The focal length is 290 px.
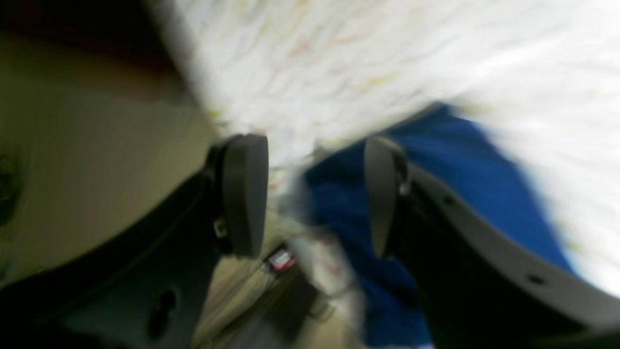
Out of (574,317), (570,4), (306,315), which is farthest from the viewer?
(306,315)

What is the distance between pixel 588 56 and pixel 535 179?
9.0 cm

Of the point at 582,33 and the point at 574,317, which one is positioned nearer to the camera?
the point at 574,317

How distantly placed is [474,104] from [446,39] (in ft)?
0.175

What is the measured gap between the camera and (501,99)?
0.212 meters

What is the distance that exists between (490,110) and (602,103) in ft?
0.231

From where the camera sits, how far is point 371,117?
0.791ft

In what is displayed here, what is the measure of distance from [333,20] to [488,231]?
21.8 centimetres

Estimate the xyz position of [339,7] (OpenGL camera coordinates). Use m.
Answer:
(0.023, 0.134, -0.228)

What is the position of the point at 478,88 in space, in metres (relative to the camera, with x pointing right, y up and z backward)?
(0.128, 0.065, -0.215)

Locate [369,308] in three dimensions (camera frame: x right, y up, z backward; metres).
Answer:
(0.054, -0.120, -0.256)

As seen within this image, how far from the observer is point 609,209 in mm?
208

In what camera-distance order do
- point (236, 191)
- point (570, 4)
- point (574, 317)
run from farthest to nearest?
point (570, 4) > point (236, 191) > point (574, 317)

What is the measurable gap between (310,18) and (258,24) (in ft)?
0.152

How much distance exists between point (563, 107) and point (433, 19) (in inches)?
4.44

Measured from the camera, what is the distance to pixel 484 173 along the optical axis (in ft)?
0.684

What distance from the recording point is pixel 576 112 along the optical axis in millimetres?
201

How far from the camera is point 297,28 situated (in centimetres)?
24.1

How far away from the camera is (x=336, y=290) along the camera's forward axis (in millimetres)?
266

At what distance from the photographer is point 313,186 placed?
0.849ft

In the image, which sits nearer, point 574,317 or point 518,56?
point 574,317

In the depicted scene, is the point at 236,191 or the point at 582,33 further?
the point at 582,33

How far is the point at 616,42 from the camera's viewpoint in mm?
184
